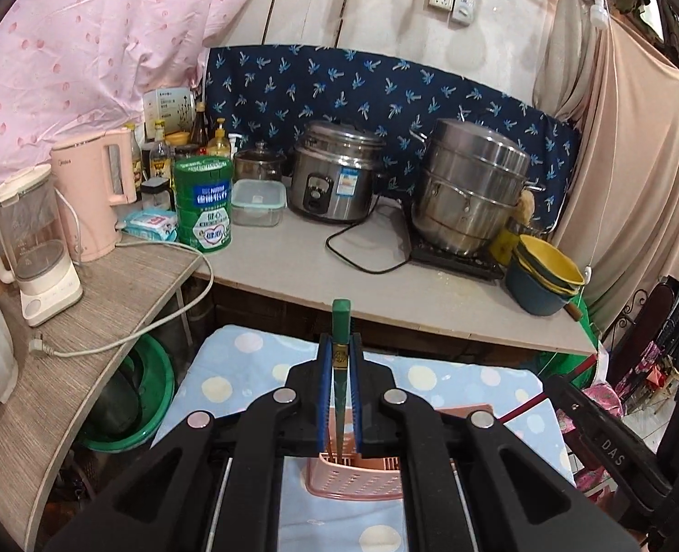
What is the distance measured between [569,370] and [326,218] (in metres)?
0.94

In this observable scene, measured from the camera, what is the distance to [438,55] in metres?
0.74

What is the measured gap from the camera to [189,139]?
0.77 meters

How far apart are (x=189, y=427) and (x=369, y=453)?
0.05 meters

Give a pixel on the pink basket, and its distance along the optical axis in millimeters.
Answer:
(354,479), 212 millimeters

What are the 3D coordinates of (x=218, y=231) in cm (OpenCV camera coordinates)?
(-25.4, -9.2, 54.4)

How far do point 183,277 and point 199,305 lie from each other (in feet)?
0.91

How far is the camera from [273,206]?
25.60 inches

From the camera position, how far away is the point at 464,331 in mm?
522

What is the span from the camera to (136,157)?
61.9cm

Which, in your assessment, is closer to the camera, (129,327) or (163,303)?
(129,327)

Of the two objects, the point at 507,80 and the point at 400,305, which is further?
the point at 507,80

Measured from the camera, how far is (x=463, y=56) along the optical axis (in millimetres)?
729

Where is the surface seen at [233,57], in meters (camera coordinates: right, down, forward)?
(-0.385, -0.781, 0.730)

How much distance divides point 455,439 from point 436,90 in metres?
0.98

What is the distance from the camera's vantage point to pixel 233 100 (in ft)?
2.77

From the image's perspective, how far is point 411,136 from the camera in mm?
853

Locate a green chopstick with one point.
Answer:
(340, 336)

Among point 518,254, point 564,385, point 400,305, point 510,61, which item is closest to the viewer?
point 564,385
